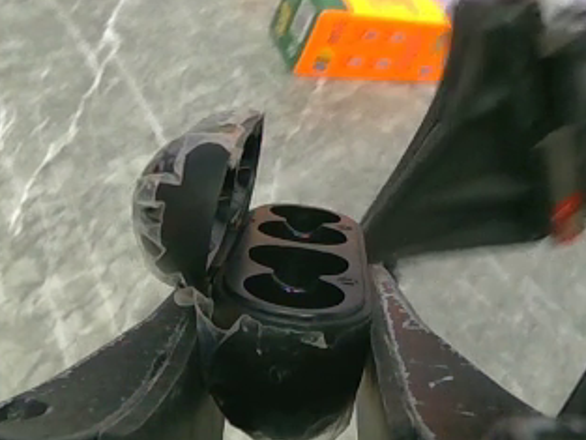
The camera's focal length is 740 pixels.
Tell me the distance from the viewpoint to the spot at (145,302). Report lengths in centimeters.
42.9cm

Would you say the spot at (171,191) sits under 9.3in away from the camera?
Yes

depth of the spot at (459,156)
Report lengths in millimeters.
300mm

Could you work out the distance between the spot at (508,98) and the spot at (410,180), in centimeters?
5.3cm

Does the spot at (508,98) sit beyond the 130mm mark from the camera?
Yes

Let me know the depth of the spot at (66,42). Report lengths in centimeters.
55.8cm

